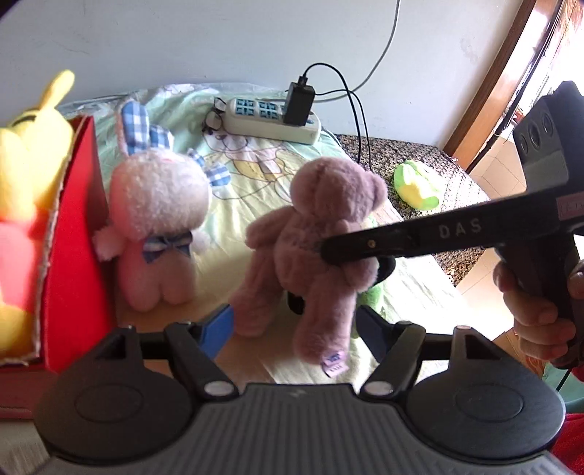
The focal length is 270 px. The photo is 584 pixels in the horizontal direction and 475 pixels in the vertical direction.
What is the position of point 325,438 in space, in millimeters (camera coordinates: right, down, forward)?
(5, 39, 45)

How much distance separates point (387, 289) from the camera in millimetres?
300

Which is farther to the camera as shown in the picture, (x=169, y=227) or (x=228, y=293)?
(x=228, y=293)

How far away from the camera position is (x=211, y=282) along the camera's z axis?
0.24 m

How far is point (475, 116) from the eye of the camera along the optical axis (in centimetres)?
100.1

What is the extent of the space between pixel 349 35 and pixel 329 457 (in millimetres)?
805

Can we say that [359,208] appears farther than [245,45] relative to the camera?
No

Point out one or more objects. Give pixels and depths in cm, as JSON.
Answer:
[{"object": "bear", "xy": [314, 252], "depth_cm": 17.9}]

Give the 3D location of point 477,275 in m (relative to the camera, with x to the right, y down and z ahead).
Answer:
(1.280, 0.230, 1.658)

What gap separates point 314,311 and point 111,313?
16.3 cm

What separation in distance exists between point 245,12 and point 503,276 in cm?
64.7

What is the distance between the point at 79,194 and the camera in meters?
0.13

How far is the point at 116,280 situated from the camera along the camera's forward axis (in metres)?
0.21

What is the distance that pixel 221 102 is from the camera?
467 mm

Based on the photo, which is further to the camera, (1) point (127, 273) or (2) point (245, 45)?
(2) point (245, 45)

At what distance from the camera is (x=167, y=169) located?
0.530 feet

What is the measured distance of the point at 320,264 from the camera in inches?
6.96

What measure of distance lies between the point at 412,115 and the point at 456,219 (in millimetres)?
1025
